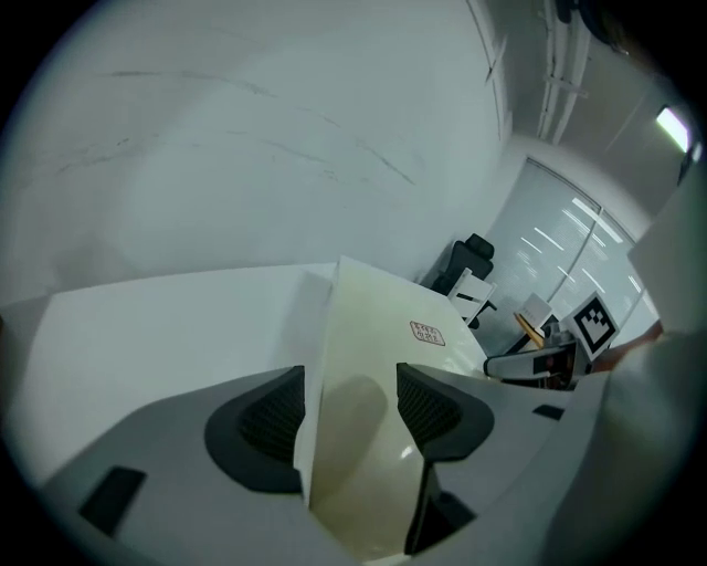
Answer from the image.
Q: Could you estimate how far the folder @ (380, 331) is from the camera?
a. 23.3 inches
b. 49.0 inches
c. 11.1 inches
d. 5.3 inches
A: d
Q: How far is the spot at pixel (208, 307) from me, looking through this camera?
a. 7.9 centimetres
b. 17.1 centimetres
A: b
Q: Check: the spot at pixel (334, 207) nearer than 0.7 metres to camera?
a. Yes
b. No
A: a
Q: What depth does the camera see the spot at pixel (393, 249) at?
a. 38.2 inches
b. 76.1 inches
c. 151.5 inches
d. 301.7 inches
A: a
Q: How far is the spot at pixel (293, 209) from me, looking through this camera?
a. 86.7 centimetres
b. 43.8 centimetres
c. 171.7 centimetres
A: b
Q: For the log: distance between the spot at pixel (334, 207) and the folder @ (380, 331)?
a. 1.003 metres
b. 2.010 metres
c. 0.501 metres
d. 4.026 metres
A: c
